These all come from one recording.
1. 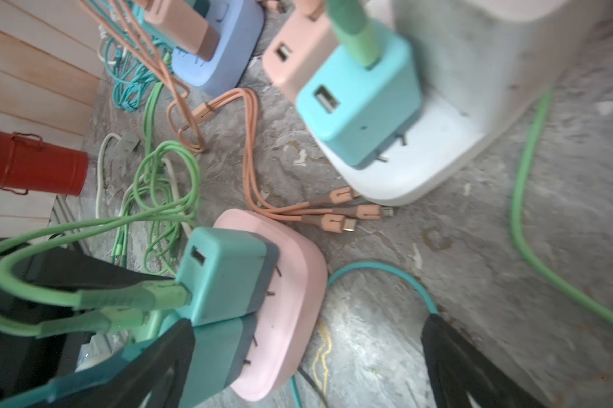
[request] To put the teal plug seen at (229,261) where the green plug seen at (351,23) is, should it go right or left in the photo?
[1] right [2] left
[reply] [1] right
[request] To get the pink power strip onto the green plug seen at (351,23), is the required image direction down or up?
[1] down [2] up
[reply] [2] up
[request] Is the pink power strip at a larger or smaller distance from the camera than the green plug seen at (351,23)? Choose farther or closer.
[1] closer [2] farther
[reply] [2] farther
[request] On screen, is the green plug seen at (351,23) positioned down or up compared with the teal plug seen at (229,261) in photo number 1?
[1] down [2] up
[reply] [2] up
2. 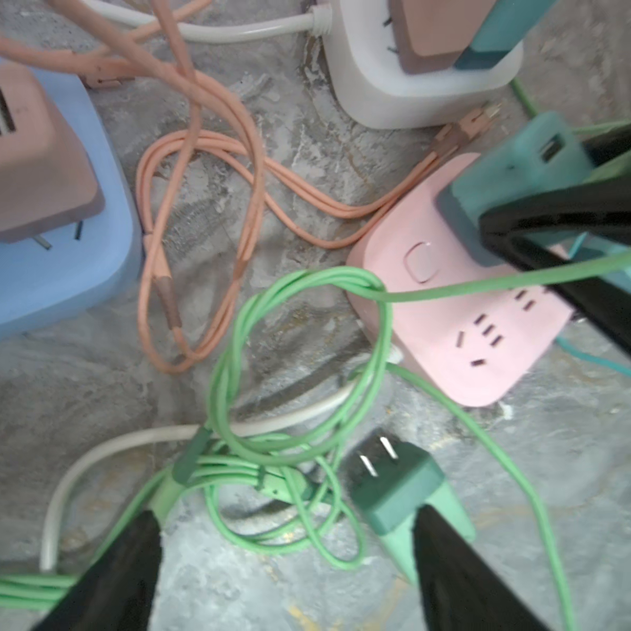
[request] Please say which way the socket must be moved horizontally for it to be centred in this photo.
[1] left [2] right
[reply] [1] left
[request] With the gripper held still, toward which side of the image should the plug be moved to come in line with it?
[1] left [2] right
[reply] [1] left
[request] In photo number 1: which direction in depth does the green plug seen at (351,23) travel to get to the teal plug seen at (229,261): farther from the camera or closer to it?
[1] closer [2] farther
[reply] [2] farther
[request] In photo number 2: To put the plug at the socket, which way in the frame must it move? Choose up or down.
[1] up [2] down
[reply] [1] up
